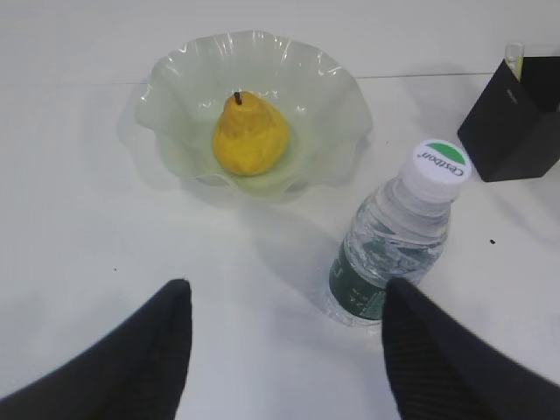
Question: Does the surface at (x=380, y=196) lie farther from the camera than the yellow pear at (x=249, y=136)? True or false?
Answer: false

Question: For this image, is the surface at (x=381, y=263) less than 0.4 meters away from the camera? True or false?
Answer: true

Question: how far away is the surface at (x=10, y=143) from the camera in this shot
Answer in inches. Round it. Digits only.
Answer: 16

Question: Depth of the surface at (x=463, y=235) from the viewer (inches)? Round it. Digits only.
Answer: 16

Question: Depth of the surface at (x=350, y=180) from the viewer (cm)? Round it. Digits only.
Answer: 44

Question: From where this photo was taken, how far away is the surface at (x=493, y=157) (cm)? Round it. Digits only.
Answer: 43

